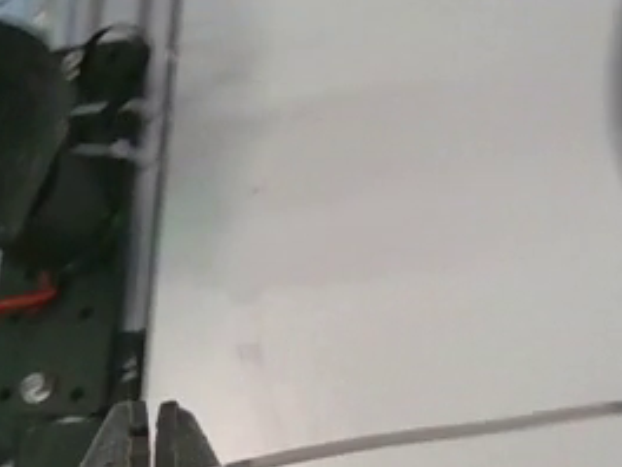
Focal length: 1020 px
point-to-point distance pixel (389, 359)–pixel (123, 232) (centimetres)	14.6
distance camera to pixel (123, 232) (centimetres)	49.7
depth at pixel (34, 385) (centimetres)	47.8
sensor-to-pixel (389, 359) distance (centimetres)	44.7
pixel (305, 343) distance to camera (centimetres)	46.0
lens-to-pixel (444, 274) distance (centimetres)	45.5
viewer distance to pixel (613, 281) (centimetres)	43.5
